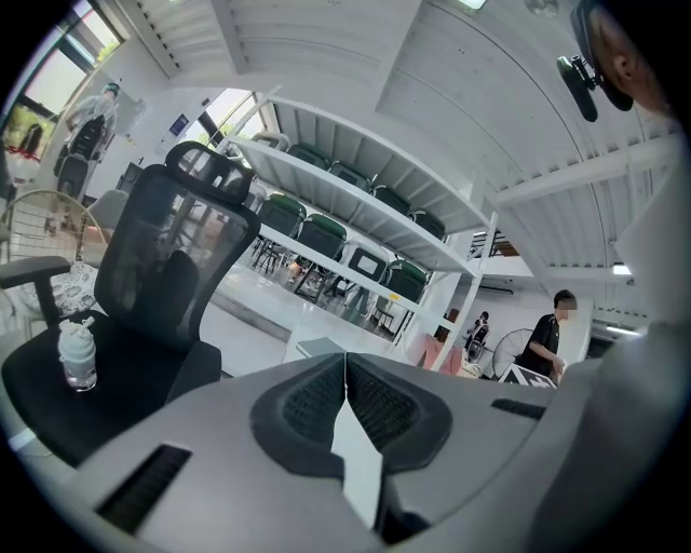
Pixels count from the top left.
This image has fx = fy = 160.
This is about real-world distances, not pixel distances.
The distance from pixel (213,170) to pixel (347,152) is 1089 millimetres.
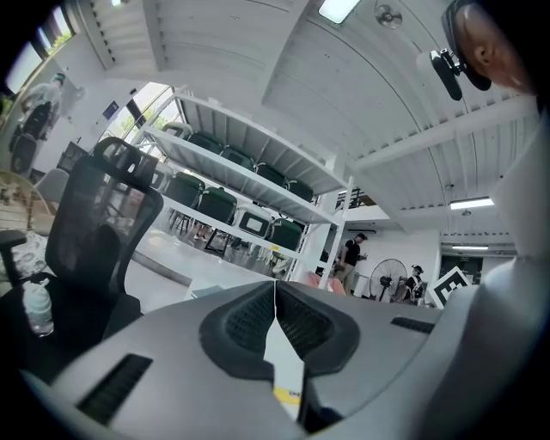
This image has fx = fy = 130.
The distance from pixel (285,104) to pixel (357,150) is 1485 millimetres.
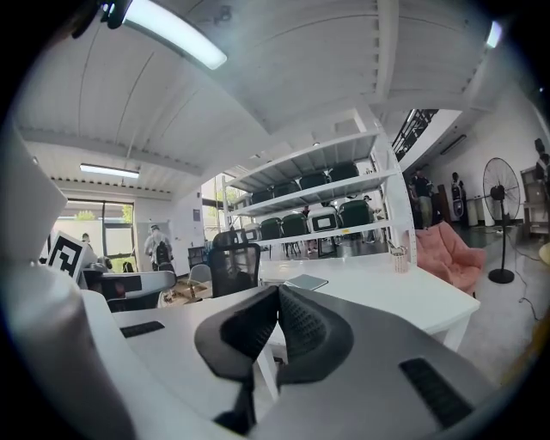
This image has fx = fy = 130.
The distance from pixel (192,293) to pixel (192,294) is 24 millimetres.
